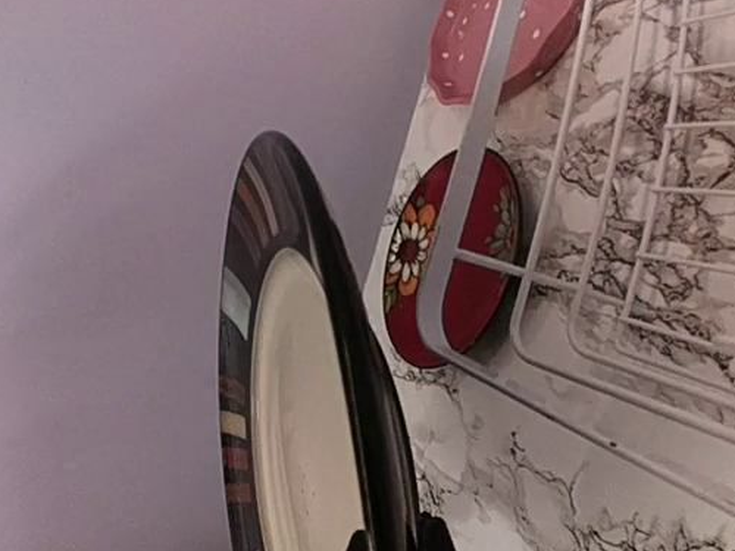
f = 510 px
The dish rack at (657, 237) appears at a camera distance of 214 millimetres.
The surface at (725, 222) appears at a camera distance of 182 millimetres.
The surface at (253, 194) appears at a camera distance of 170 millimetres.
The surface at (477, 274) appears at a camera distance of 326 millimetres.
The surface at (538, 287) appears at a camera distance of 283 millimetres.
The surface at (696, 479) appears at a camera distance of 165 millimetres.
